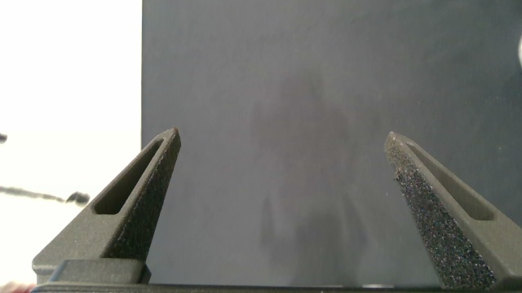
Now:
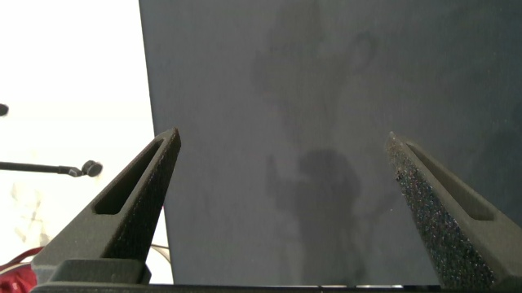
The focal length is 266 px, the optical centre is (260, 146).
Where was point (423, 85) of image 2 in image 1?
[411, 66]
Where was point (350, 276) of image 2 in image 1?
[343, 278]
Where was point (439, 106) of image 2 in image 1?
[428, 85]
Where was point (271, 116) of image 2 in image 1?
[258, 100]
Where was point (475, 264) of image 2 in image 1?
on the gripper
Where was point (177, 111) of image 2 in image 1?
[165, 98]
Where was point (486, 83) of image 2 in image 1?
[473, 62]
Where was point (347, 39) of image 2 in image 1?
[334, 27]
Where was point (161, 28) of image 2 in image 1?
[158, 24]
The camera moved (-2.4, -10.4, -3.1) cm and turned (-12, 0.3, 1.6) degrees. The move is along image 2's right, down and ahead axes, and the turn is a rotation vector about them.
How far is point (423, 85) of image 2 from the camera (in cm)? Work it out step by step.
Match in image 1: (411, 66)
Lens distortion: small
With the camera's turn undone = (411, 66) rotated by (12, -0.3, -1.6) degrees = (420, -4)
Disparity in y = -4 - 85 = -89 px
Pixels from centre = -4 - 146 = -150 px
Depth = (focal length * move down - pixels from centre * move ahead) / disparity = (266 * (-10.4) - (-150) * (-3.1)) / (-89) = (-2766.4 - 465) / (-89) = -3231.4 / (-89) = 36.3 cm
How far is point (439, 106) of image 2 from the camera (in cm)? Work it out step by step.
Match in image 1: (428, 85)
Lens distortion: small
With the camera's turn undone = (428, 85) rotated by (12, -0.3, -1.6) degrees = (436, 18)
Disparity in y = 18 - 106 = -88 px
Pixels from centre = 18 - 146 = -128 px
Depth = (focal length * move down - pixels from centre * move ahead) / disparity = (266 * (-10.4) - (-128) * (-3.1)) / (-88) = (-2766.4 - 396.8) / (-88) = -3163.2 / (-88) = 35.9 cm
